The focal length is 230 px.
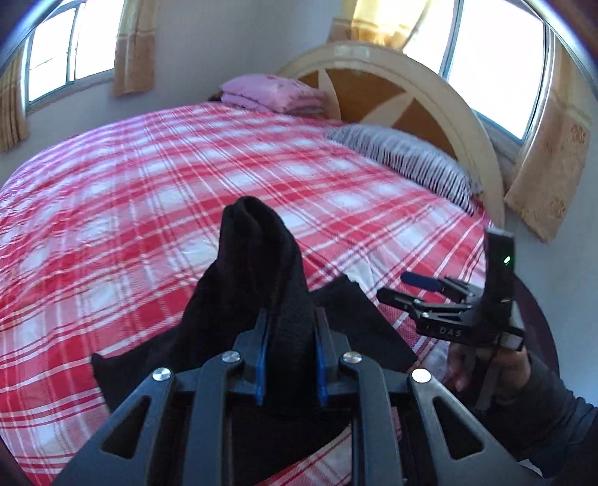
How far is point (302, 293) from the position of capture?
11.6 cm

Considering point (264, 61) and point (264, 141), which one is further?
point (264, 61)

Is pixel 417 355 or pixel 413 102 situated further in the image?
pixel 413 102

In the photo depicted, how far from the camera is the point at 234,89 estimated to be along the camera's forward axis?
3.561 feet

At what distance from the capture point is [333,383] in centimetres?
6.8

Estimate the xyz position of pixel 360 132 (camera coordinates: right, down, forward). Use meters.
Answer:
(0.274, -0.490, 0.789)

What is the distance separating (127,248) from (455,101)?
122.7cm

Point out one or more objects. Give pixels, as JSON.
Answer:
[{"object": "pants", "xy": [258, 269]}]

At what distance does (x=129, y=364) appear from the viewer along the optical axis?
16.9 cm

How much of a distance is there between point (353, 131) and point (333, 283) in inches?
29.99

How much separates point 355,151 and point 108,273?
2.797 feet

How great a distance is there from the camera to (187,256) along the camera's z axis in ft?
1.011

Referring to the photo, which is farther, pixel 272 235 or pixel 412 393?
pixel 272 235

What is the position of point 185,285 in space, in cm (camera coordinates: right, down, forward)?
(-13.9, 3.9, 27.5)

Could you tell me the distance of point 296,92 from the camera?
0.984 m

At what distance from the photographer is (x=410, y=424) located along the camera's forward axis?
1.92 inches

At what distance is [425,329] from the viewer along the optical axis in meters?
0.166

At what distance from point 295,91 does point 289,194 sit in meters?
0.900
